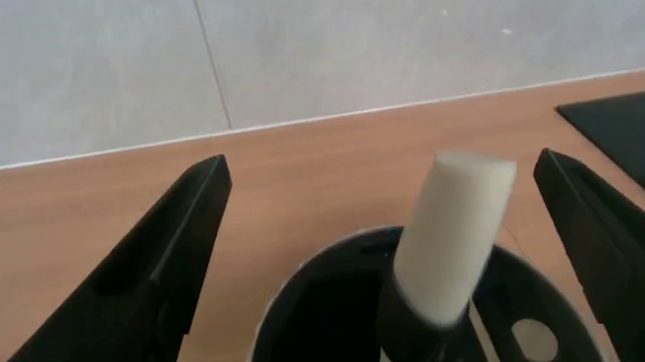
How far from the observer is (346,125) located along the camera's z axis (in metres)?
0.638

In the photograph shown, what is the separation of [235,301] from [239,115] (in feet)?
1.127

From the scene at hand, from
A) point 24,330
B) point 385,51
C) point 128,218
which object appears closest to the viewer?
point 24,330

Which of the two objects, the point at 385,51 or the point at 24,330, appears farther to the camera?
the point at 385,51

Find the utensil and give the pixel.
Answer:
[459,226]

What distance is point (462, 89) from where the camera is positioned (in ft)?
2.307

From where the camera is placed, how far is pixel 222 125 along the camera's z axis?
672 millimetres

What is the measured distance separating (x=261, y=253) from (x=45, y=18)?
399 mm

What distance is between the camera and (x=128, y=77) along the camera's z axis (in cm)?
60.0

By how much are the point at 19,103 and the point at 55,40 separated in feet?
0.380

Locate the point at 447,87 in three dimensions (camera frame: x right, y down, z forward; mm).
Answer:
(211, -159, 694)

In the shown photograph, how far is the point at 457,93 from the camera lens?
704mm

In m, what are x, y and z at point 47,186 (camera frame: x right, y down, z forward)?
(-0.353, 0.007, 0.560)

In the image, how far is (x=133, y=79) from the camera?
604mm

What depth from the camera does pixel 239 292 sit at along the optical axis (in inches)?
16.37

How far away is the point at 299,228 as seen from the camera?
1.563 feet

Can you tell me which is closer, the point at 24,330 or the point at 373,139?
the point at 24,330

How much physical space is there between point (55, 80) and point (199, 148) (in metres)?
0.208
